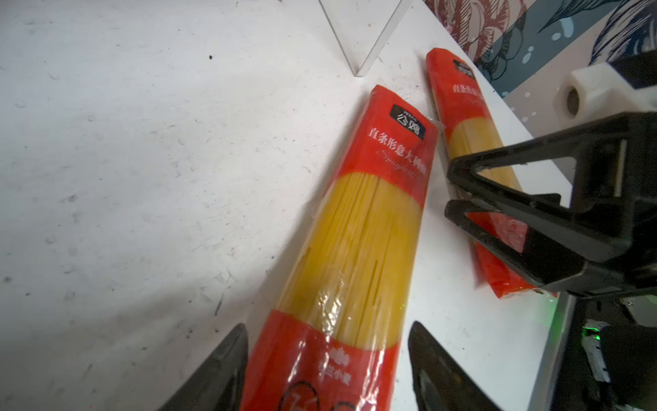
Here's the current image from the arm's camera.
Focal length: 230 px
<question>Between the desk at (124, 160) and the surface at (585, 43), what's closest to the camera?</question>
<answer>The desk at (124, 160), by the look of it.</answer>
<question>Give me the range from the camera to the red-ended packet at (355, 228).</question>
<answer>About 15.6 centimetres.</answer>
<question>I'd like the distance from the camera to the surface at (434, 230).</question>
<answer>I'd say 22.0 centimetres.</answer>
<question>Compute the depth difference, the surface at (225, 15) minus the surface at (333, 244).</question>
<answer>The surface at (225, 15) is 7.2 centimetres farther back.</answer>
<question>depth of the surface at (567, 266)</question>
<answer>Maybe 14.5 centimetres.</answer>
<question>What depth does the camera see the surface at (246, 308) at?</question>
<answer>That's 13.8 centimetres.</answer>
<question>Please compute the straight-line distance between the desk at (124, 160) and the red-ended packet at (355, 228).</question>
<answer>About 15.0 centimetres.</answer>
